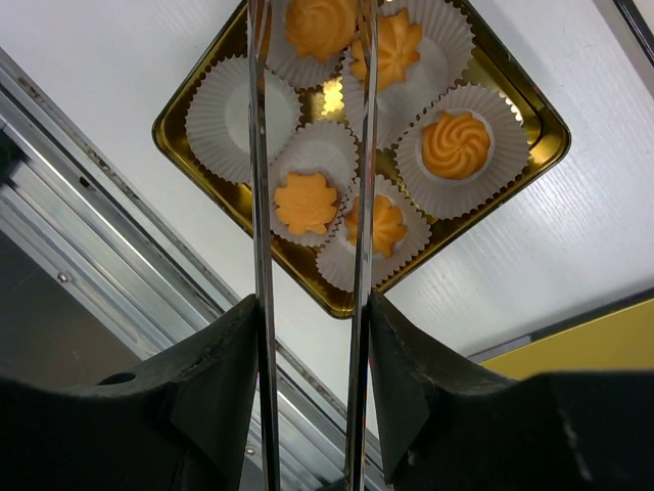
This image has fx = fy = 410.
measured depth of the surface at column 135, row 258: 33.9 cm
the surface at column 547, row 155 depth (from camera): 21.2 cm
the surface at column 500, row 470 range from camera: 4.2 cm
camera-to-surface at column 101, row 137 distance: 30.0 cm
